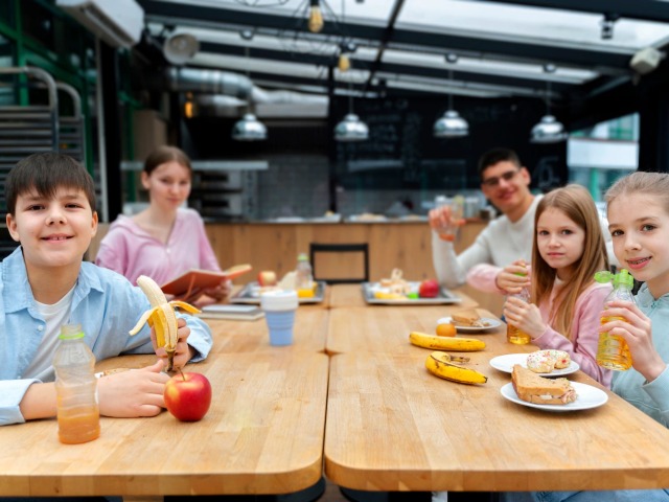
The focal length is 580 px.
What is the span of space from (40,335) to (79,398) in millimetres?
388

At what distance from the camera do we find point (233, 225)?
18.8ft

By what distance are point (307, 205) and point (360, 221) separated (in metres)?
4.56

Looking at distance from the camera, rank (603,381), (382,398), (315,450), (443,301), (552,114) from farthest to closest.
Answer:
(552,114) → (443,301) → (603,381) → (382,398) → (315,450)

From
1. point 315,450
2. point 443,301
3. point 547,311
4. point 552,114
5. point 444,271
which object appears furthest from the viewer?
point 552,114

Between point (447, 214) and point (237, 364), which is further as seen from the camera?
point (447, 214)

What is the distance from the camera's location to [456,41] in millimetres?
6871

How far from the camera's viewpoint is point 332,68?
28.5 feet

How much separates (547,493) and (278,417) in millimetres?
658

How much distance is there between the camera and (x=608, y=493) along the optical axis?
1.19 m

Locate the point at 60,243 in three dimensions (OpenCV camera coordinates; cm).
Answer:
(-61, -2, 129)

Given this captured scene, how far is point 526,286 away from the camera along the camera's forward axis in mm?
1712

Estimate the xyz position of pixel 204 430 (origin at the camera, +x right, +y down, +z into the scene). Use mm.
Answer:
(-240, 330, 1060)

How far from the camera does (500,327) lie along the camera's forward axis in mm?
1960

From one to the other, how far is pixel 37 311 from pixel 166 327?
1.09ft

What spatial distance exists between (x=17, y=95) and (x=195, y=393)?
4.14 m

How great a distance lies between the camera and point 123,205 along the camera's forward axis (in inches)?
245

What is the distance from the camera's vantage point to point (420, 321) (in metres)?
2.05

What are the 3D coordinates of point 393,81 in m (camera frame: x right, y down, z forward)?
(0.98, -2.83, 9.58)

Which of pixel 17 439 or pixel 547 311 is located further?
pixel 547 311

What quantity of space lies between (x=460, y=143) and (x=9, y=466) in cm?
922

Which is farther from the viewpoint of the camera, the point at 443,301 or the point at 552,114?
the point at 552,114

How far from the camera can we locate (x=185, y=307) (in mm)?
1322
